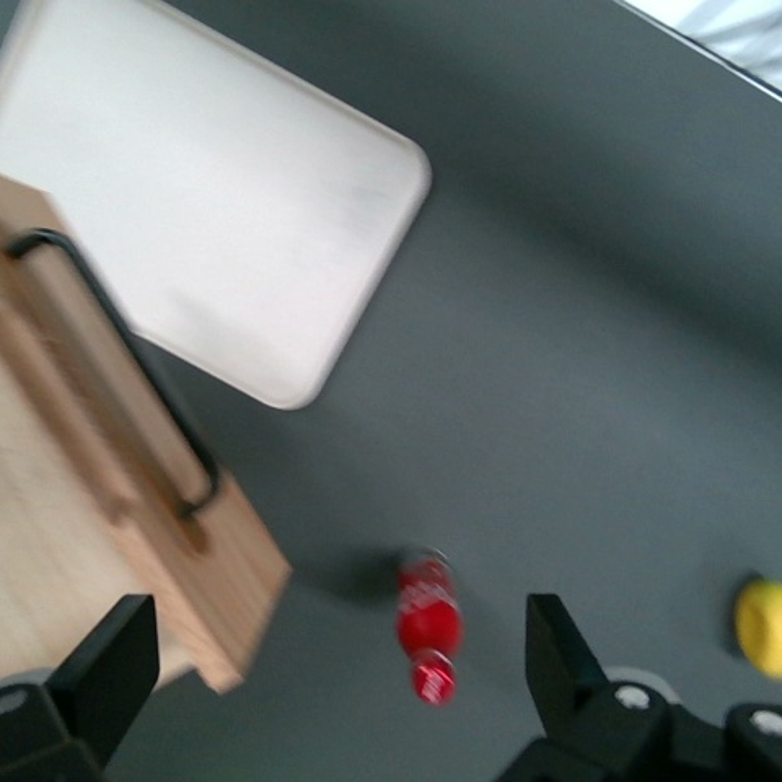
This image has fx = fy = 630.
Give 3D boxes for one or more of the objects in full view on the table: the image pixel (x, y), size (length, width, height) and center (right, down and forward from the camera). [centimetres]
1. red bottle: [429, 621]; [5.0, 3.7, 18.9]; [3.0, 18.0, 51.7] cm

